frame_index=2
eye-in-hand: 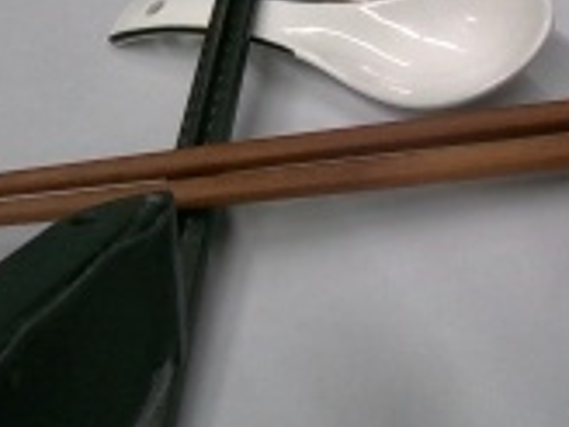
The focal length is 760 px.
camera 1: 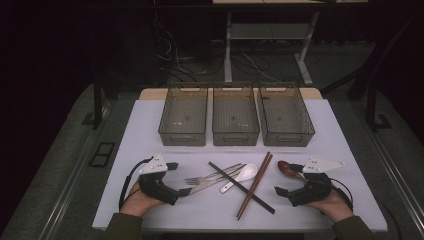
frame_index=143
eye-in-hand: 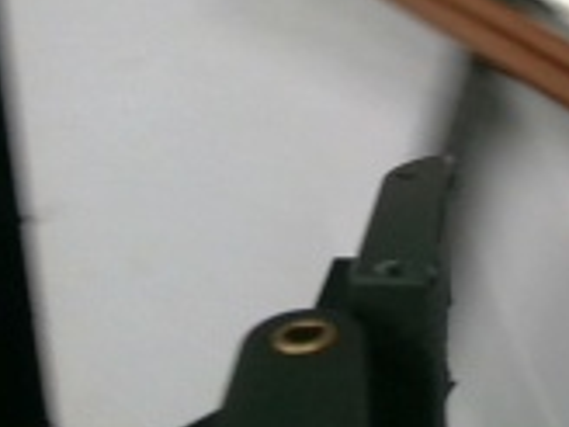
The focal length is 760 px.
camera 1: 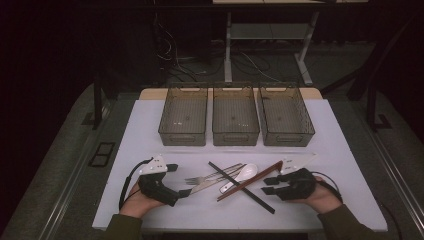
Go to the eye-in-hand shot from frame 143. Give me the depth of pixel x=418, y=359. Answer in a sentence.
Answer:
I'd estimate 6.7 cm.
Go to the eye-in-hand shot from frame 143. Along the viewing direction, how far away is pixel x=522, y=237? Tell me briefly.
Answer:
15.3 cm.
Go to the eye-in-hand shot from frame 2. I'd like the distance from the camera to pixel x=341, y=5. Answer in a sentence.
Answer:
I'd estimate 20.2 cm.
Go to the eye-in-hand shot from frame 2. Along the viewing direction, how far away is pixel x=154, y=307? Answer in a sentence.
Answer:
It's roughly 8.3 cm from the lens.
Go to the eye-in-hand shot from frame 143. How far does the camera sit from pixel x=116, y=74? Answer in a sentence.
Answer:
Its depth is about 20.8 cm.
